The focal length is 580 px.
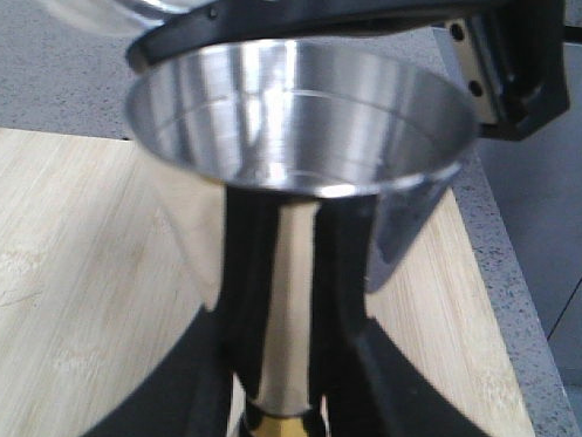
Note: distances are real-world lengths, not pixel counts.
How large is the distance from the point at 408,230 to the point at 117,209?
0.239 m

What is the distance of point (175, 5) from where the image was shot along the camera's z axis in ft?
0.345

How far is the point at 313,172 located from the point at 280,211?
41 mm

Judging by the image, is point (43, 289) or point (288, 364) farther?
point (43, 289)

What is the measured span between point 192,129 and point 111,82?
36.4cm

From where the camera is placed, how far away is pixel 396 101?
9.3cm

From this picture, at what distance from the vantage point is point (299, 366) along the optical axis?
90 mm

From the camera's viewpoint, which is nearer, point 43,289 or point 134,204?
point 43,289

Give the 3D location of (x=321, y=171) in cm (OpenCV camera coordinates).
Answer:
(0.5, -0.8, 10.3)

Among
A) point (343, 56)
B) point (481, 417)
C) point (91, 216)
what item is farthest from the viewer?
point (91, 216)

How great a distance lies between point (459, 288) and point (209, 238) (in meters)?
0.221

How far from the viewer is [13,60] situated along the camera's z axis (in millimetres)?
437

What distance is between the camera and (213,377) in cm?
8.9

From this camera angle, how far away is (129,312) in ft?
0.800

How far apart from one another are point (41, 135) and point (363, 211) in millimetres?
313

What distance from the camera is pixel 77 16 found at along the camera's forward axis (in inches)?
4.42

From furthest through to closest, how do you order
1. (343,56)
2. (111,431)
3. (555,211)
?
(555,211)
(343,56)
(111,431)

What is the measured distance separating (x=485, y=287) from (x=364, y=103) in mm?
227

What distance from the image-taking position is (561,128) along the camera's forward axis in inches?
33.69

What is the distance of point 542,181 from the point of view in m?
0.923

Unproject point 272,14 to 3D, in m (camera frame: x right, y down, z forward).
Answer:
(-0.003, -0.037, 0.103)

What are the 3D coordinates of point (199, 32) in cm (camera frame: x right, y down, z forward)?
(-1.6, -3.3, 10.1)
